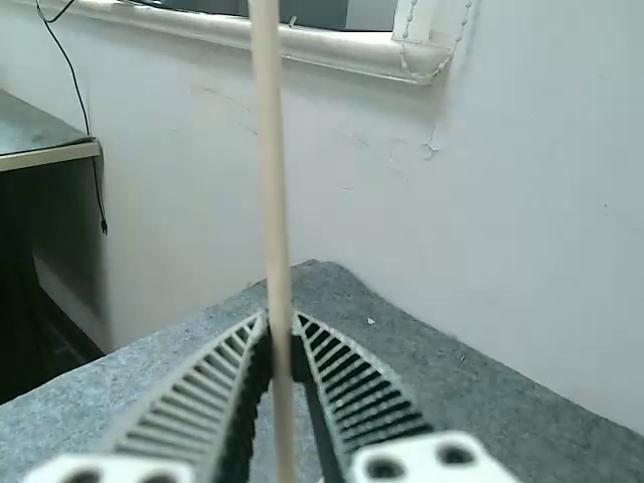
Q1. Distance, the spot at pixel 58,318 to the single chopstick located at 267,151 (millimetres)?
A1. 1554 millimetres

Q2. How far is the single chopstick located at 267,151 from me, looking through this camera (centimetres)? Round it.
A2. 11 centimetres

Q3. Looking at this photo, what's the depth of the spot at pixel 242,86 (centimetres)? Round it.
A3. 59 centimetres

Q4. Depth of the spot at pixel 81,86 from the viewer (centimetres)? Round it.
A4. 91 centimetres

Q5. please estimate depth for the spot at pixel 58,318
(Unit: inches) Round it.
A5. 56 inches

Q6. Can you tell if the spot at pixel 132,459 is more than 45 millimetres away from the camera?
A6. yes

